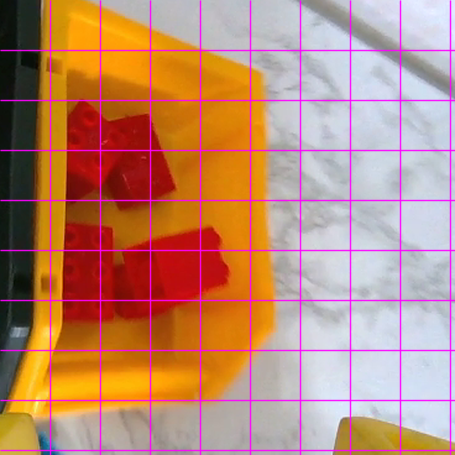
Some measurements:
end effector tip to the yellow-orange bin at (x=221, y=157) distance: 8.1 in
